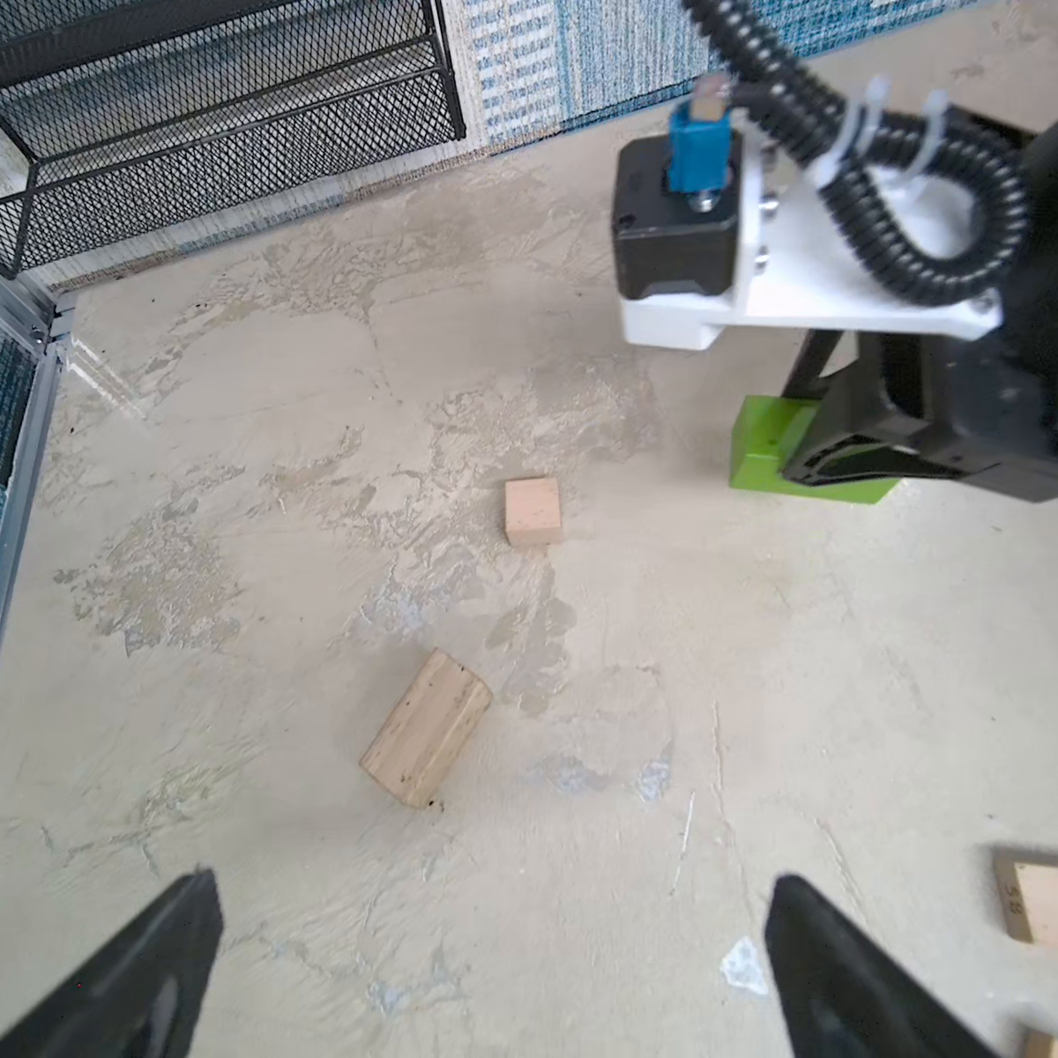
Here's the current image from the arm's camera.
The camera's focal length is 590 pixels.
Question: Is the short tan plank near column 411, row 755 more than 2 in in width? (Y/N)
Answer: N

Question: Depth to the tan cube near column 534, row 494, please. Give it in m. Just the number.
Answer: 0.324

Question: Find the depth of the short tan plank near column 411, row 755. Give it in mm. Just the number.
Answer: 264

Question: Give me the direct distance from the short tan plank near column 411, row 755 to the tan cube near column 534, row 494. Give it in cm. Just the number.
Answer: 13.9

